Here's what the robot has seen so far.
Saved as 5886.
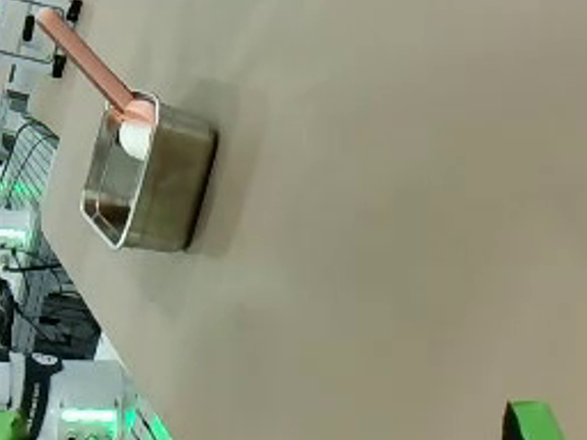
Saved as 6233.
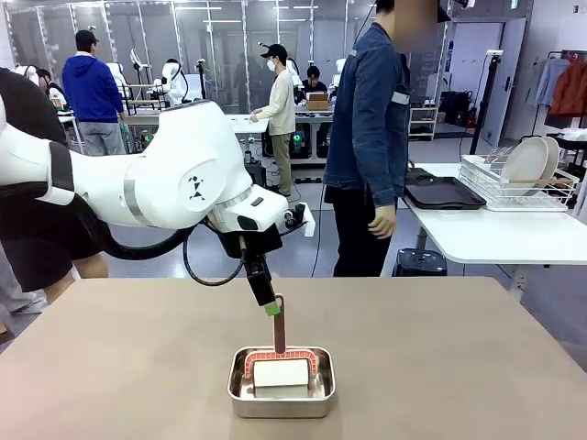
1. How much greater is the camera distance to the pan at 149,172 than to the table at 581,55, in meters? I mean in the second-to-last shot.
0.297
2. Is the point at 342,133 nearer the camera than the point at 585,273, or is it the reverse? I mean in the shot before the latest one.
point at 585,273
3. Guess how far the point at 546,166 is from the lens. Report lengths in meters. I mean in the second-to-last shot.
0.331
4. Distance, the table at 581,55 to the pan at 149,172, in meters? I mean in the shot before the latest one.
0.375
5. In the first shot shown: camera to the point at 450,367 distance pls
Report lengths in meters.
0.356
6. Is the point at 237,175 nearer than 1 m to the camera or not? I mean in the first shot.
Yep
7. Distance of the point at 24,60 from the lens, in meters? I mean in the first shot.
2.570
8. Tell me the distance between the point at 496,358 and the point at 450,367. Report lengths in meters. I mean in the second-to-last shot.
0.030
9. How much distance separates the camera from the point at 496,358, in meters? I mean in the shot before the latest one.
0.332
